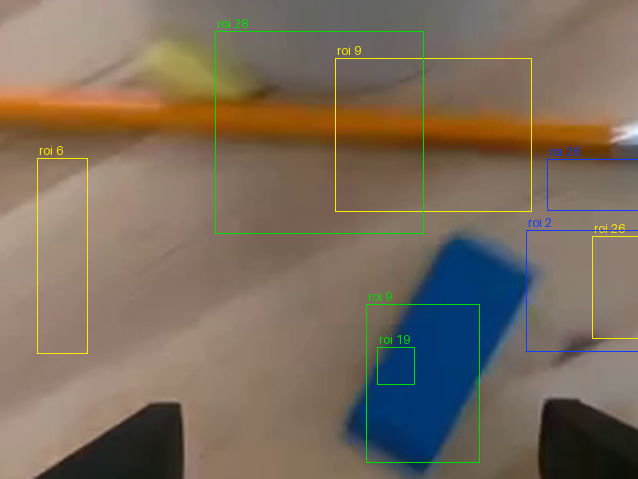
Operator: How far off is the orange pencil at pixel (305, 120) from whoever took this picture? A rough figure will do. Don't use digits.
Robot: eighteen centimetres
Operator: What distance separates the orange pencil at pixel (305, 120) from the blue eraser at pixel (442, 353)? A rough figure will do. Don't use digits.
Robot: six centimetres
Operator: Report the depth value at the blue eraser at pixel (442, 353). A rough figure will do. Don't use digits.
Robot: seventeen centimetres
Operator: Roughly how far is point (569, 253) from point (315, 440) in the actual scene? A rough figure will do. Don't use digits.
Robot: seven centimetres
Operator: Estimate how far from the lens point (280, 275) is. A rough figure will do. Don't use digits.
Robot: seventeen centimetres
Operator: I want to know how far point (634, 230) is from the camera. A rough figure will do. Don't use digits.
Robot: seventeen centimetres
